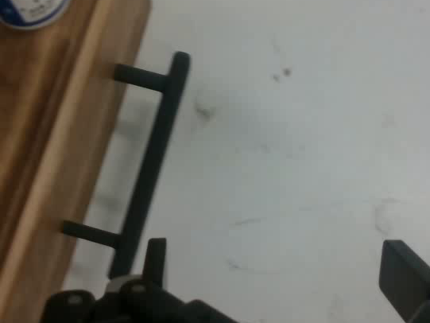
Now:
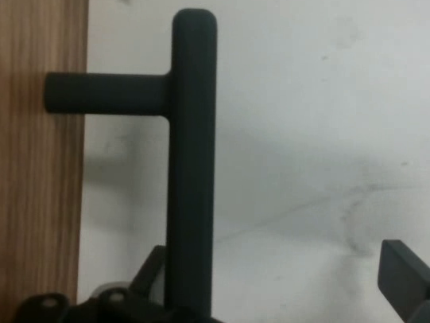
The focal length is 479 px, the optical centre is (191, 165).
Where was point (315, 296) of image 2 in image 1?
[350, 248]
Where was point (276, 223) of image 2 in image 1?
[336, 205]
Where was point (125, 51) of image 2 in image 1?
[273, 102]
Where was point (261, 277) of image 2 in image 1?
[323, 231]
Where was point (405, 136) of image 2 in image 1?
[412, 177]
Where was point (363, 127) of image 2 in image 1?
[390, 167]
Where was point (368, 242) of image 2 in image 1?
[384, 226]
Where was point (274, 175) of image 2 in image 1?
[339, 181]
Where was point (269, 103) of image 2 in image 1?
[343, 144]
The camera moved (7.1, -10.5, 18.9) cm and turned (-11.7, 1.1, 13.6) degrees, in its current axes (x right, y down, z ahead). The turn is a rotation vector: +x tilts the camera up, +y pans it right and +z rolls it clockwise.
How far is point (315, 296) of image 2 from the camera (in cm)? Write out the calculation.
Same point in image 1: (350, 248)
Lens distortion: small
Without the rotation = (350, 248) rotated by (11.7, -1.1, -13.6) degrees = (342, 112)
Parallax in y = 112 - 296 = -184 px
Pixels from centre = 112 - 165 = -53 px
Depth = (focal length * move down - pixels from centre * move ahead) / parallax = (479 * (-10.5) - (-53) * 18.9) / (-184) = (-5029.5 - (-1001.7)) / (-184) = -4027.8 / (-184) = 21.9 cm
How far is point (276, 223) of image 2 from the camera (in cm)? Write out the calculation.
Same point in image 1: (336, 205)
Lens distortion: small
Without the rotation = (336, 205) rotated by (11.7, -1.1, -13.6) degrees = (321, 73)
Parallax in y = 73 - 223 = -150 px
Pixels from centre = 73 - 165 = -92 px
Depth = (focal length * move down - pixels from centre * move ahead) / parallax = (479 * (-10.5) - (-92) * 18.9) / (-150) = (-5029.5 - (-1738.8)) / (-150) = -3290.7 / (-150) = 21.9 cm
